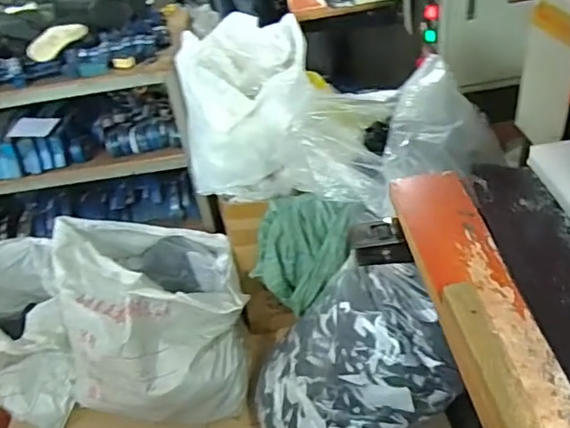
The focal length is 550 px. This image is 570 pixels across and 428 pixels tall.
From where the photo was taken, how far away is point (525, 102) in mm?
1133

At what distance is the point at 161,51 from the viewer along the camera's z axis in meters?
1.63

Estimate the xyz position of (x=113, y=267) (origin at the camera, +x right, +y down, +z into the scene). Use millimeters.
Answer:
(-558, 174, 1766)

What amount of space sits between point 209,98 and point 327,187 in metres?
0.54

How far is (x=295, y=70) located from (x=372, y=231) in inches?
30.61

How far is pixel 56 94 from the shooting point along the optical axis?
1.65 m

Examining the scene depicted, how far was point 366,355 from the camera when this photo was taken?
133.4 centimetres

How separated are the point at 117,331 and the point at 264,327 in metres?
0.58

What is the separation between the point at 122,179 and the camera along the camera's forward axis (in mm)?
1933

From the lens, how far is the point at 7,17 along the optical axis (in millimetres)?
1645

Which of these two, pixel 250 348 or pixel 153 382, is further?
pixel 250 348

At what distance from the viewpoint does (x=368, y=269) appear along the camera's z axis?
1.36m

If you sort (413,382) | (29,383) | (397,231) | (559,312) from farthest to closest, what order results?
(29,383), (413,382), (397,231), (559,312)

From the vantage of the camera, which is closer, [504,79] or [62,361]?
[504,79]

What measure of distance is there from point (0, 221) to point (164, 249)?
0.63m

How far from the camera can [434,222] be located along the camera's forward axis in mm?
856

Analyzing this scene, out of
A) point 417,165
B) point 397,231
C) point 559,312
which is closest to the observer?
point 559,312

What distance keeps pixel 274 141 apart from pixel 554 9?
805 millimetres

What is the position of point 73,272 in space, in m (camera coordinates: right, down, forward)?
(-0.685, 0.189, 1.758)

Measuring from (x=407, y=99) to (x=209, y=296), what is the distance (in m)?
0.86

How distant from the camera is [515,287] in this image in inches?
29.03

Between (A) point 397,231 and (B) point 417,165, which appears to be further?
(B) point 417,165

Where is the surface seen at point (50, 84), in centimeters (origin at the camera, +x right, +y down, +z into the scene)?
(-69.3, -38.1, 161.9)
